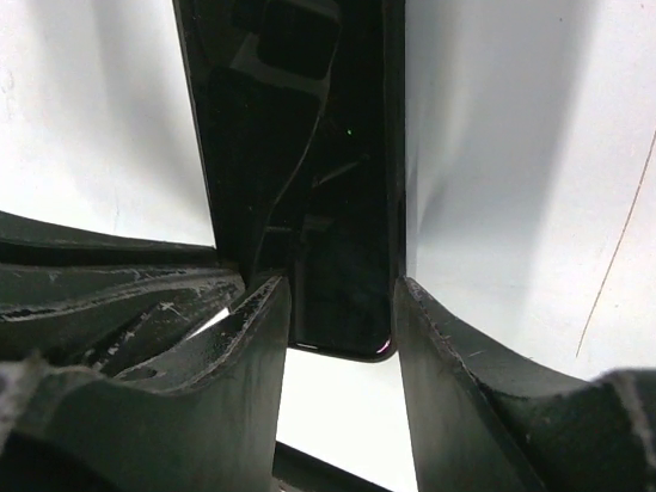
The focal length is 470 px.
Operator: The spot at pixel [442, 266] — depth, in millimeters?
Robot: about 159 millimeters
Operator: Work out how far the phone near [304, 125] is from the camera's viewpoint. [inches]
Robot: about 5.8 inches
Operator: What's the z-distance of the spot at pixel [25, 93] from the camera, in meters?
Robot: about 0.228 meters
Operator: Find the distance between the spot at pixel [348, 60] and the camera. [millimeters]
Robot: about 137 millimeters
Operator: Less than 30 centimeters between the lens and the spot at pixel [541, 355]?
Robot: yes
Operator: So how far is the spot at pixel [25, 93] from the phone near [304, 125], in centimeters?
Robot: about 16.6 centimeters
